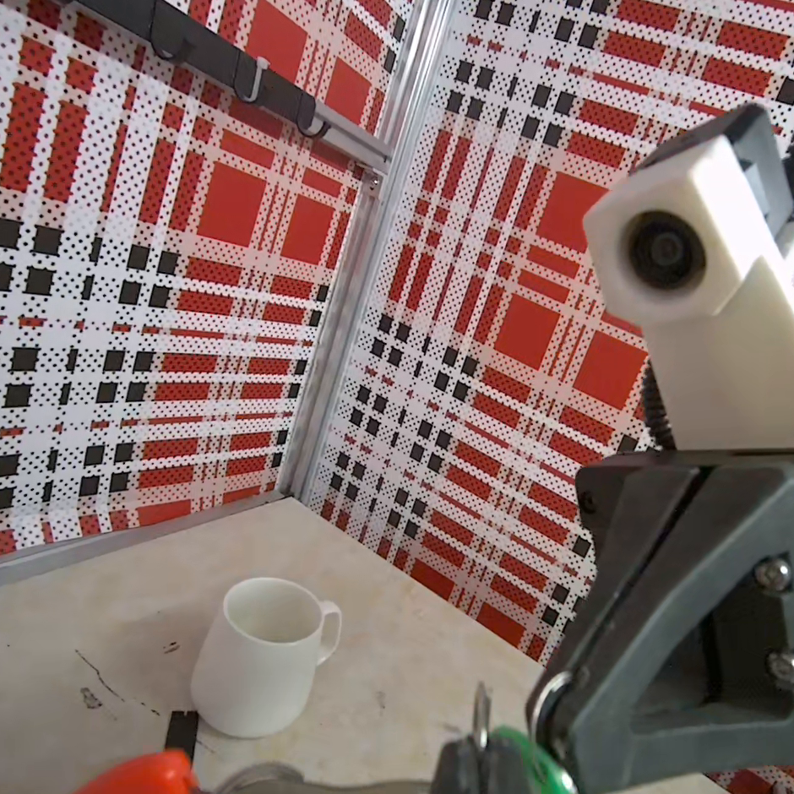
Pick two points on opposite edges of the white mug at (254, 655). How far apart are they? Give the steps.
Physical span ≈ 8.9 cm
Edge pixels: (208, 632), (311, 684)
Span in the image = √((311 - 208)² + (684 - 632)²) = 115 px
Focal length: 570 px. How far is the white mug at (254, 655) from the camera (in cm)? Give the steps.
Distance = focal length · physical span / span in the image = 570 · 8.9 / 115 = 44.1 cm
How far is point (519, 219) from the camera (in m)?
0.700
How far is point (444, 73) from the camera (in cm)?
71.4
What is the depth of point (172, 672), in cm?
47.9
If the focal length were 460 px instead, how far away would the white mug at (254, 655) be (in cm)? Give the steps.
Distance = focal length · physical span / span in the image = 460 · 8.9 / 115 = 35.6 cm
